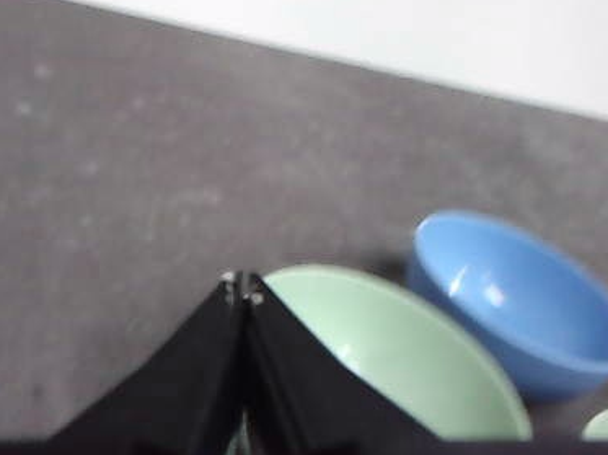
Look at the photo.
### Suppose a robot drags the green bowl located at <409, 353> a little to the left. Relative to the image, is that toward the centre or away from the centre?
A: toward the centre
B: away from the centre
A

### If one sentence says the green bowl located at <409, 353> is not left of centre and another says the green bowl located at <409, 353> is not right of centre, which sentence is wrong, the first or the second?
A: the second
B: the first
A

